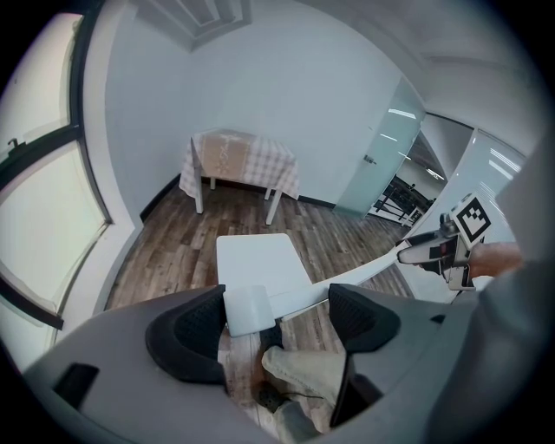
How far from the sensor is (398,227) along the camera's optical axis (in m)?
2.988

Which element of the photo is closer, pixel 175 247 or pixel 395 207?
pixel 175 247

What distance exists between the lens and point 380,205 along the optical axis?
2791 mm

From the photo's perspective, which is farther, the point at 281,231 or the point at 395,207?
the point at 395,207

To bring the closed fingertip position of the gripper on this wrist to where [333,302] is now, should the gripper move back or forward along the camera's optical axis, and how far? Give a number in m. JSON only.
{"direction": "back", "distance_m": 0.030}

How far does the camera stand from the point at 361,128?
4.469ft

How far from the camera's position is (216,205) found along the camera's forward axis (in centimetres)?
138.2

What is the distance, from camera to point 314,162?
64.56 inches

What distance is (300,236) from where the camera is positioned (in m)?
1.443

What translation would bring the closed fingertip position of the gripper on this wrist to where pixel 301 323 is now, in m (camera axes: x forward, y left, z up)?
(0.658, -0.143, -0.636)

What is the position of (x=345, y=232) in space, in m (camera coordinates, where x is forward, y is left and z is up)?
(1.800, -0.968, -0.147)

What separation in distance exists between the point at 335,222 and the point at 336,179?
662mm

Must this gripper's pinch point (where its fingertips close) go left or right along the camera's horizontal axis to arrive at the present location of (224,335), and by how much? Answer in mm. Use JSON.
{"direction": "left", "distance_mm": 330}

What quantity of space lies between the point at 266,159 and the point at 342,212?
1747 millimetres

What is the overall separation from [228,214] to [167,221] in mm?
604

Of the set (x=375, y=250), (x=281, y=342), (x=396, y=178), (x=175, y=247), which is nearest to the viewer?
(x=281, y=342)

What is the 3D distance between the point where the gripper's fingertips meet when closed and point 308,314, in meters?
0.963

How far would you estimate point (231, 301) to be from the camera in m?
0.069

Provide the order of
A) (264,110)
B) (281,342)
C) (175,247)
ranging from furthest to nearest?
(264,110)
(175,247)
(281,342)

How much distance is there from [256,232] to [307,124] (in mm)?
1370

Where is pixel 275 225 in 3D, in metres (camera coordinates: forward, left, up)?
(1.441, 0.044, -0.034)

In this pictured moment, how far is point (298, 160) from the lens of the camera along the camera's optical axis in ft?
5.244

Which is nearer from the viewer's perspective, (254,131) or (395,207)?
(254,131)

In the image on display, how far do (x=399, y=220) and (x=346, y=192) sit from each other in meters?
2.960

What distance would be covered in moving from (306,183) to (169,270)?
1838 millimetres

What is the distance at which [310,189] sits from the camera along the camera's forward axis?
1.910m

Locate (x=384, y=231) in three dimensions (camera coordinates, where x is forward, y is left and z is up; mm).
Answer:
(2389, -2267, -179)
